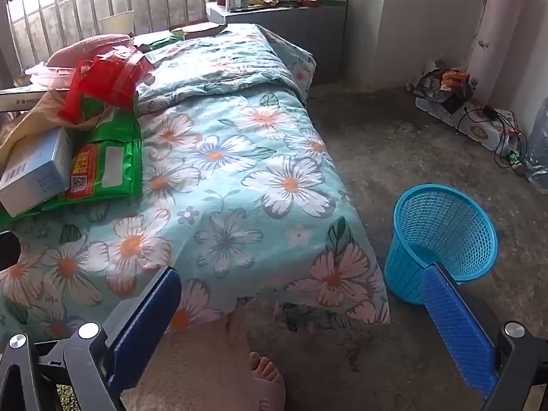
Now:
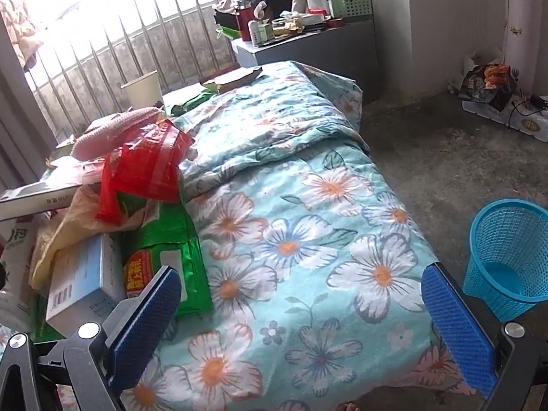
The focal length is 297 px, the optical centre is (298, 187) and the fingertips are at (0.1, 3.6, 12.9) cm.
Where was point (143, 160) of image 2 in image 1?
[109, 69]
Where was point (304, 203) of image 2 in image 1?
[236, 126]
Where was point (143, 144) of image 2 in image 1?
[112, 57]
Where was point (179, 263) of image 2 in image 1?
[121, 158]
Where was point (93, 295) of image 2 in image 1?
[43, 168]
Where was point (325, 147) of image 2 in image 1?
[266, 89]
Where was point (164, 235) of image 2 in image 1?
[113, 133]
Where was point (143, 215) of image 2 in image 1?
[98, 119]
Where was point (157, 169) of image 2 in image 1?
[119, 79]
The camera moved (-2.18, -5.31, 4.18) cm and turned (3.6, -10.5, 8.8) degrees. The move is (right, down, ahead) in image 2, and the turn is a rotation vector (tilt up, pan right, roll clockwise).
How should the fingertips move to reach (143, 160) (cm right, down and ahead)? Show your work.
In image 1: (109, 69)
Lens distortion: too large to triangulate
Depth by eye ~ 24.2 cm
Right of the camera ~ -14.1 cm
Down from the camera ~ -2.4 cm
Offset = (right, down, depth) - fingertips = (-14.1, -2.4, 24.2) - (0.1, 3.6, 12.9) = (-14.2, -6.0, 11.3) cm
Between the fingers? no
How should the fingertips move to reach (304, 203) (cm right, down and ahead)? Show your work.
In image 1: (236, 126)
Lens distortion: small
With the camera's turn undone = (236, 126) rotated by (-3.6, 10.5, -8.8) degrees = (285, 152)
Parallax in y = 152 - 203 = -51 px
Pixels from centre = 152 - 187 = -35 px
Depth = (focal length * move down - pixels from centre * move ahead) / parallax = (297 * (-5.31) - (-35) * 4.18) / (-51) = (-1577.07 - (-146.3)) / (-51) = -1430.77 / (-51) = 28.1 cm
Right of the camera = (x - centre x) * depth / focal length = (304 - 298) * 28.1 / 297 = 0.6 cm
Down from the camera = (y - centre y) * depth / focal length = (203 - 187) * 28.1 / 297 = 1.5 cm
Offset = (right, down, depth) - fingertips = (0.6, 1.5, 28.1) - (0.1, 3.6, 12.9) = (0.5, -2.1, 15.2) cm
Between the fingers? no
